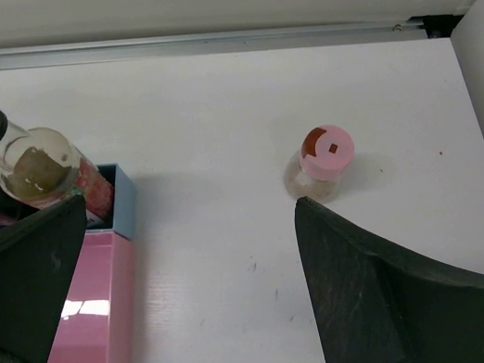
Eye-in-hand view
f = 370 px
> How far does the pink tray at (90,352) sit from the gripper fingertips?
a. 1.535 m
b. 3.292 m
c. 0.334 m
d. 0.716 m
c. 0.334 m
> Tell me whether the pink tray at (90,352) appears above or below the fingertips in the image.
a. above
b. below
b. below
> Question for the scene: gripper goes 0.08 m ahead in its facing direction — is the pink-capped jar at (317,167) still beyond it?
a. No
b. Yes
b. Yes
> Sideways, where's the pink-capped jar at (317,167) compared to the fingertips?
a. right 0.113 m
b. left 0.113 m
a. right 0.113 m
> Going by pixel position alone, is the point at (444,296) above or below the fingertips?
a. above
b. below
b. below
